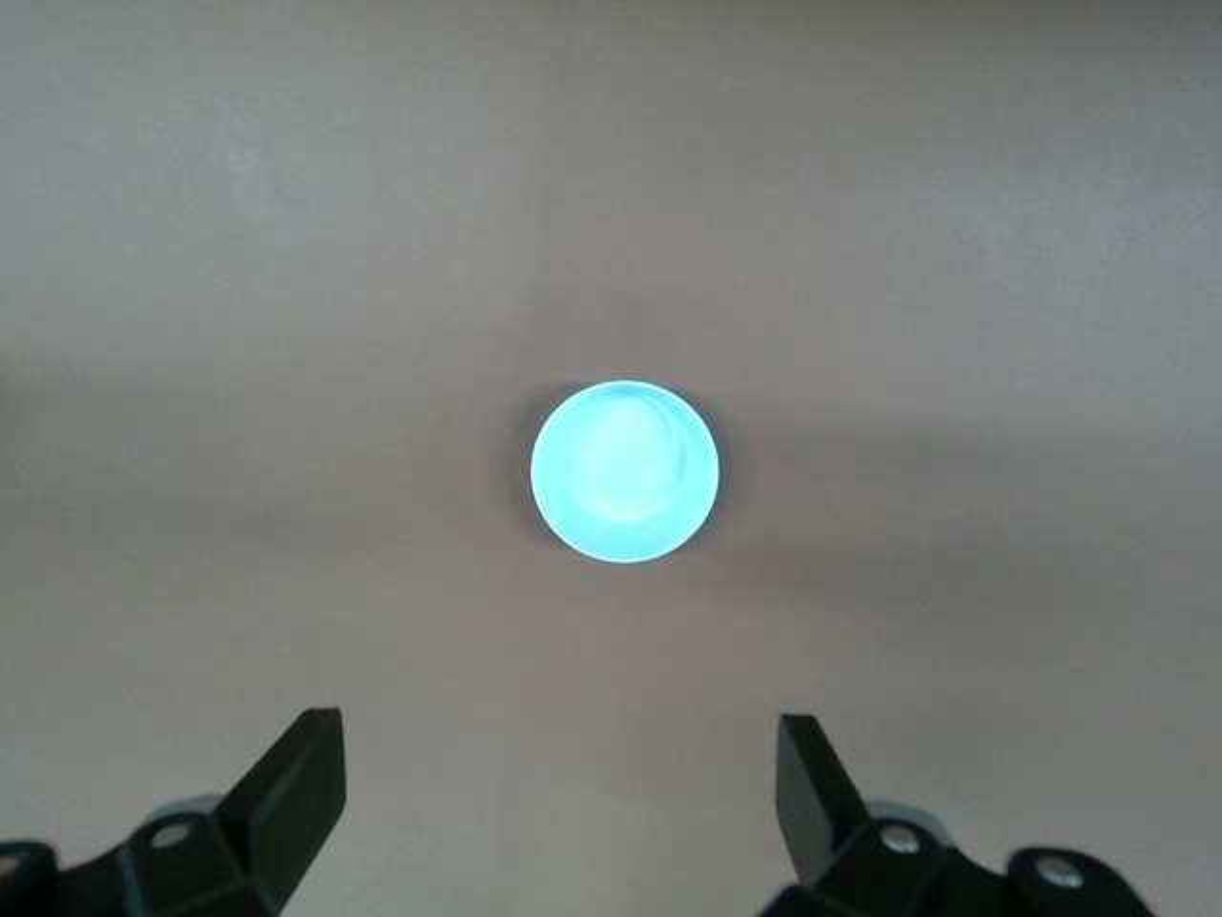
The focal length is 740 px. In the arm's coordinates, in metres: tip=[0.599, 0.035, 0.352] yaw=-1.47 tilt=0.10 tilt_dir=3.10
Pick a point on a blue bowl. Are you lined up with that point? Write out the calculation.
Blue bowl: pixel (625, 453)
Spot straight below the gripper: (601, 440)
Error right in the picture ≈ 0.016 m
Error up in the picture ≈ -0.010 m
Picture right, in the arm's axes = (cos(yaw), sin(yaw)) = (cos(-1.47), sin(-1.47)) = (0.101, -0.995)
Picture up, in the arm's axes = (-sin(yaw), cos(yaw)) = (0.995, 0.101)
Move = error right × picture right + error up × picture up = 0.016 × (0.101, -0.995) + (-0.010) × (0.995, 0.101) = (-0.008, -0.017) m
New position = tip + move = (0.599, 0.035) + (-0.008, -0.017) = (0.591, 0.018) m
Length of the move = √((-0.008)² + (-0.017)²) = 0.019 m
Lined up (within 0.02 m)? 0.019 < 0.02, so yes
